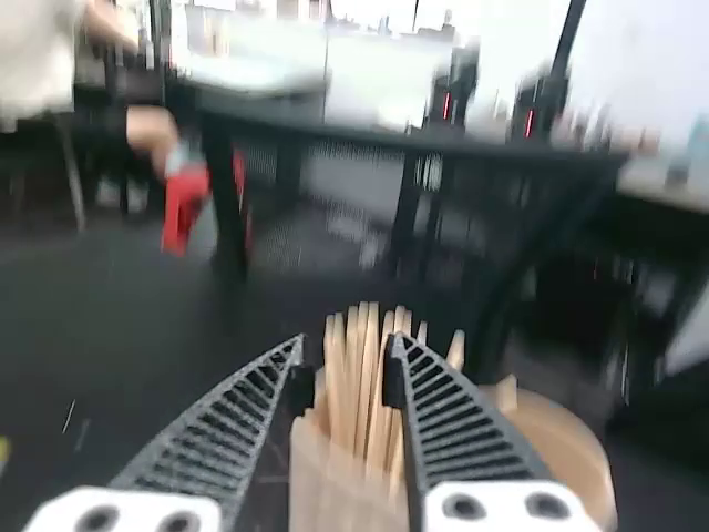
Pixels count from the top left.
What's the difference between how far the surface at (359, 40) is and how far the surface at (660, 501) is from the camera? Don't use digits.
Six feet
Compute the depth of the surface at (548, 43) in camera coordinates. Don't use digits.
Six feet
For this image, determine the depth of the surface at (36, 67). Don't use digits.
Five feet
